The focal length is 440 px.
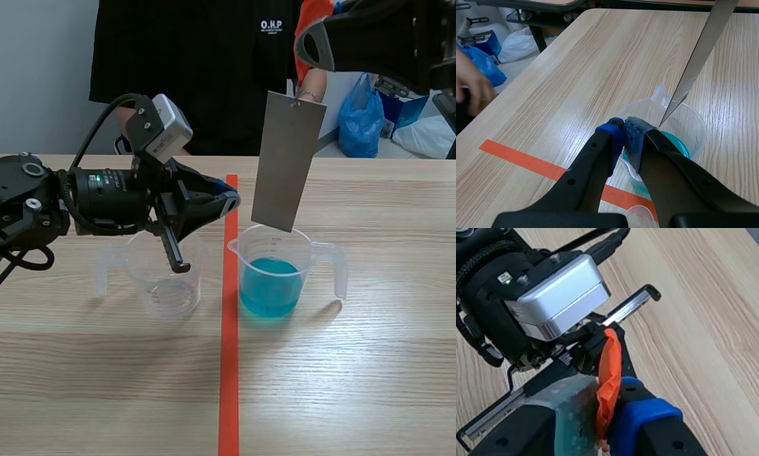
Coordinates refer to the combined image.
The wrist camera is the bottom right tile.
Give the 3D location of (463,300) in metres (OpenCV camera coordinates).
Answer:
(-0.091, -0.026, 0.290)

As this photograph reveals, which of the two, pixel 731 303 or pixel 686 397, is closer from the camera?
pixel 686 397

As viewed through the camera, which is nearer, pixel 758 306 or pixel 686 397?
pixel 686 397

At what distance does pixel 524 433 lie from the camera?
3.63 inches

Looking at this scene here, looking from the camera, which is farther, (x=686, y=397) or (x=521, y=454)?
(x=686, y=397)

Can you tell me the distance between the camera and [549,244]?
628mm

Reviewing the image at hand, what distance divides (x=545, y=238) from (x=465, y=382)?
0.812 feet

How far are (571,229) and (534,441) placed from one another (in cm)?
58.7

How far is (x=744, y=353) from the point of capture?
1.729 ft

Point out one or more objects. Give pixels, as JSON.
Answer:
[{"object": "orange strip", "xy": [607, 378]}]

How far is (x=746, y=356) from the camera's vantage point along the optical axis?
0.525 m

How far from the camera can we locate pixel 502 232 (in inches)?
11.94

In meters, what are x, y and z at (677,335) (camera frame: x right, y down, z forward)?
(0.087, -0.007, 0.540)

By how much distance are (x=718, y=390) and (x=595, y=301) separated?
31.7 centimetres

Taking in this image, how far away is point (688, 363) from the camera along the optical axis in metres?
0.515

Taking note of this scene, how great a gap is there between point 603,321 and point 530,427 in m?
0.204

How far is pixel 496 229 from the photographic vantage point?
0.301 metres

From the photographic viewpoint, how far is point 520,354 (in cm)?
28.6
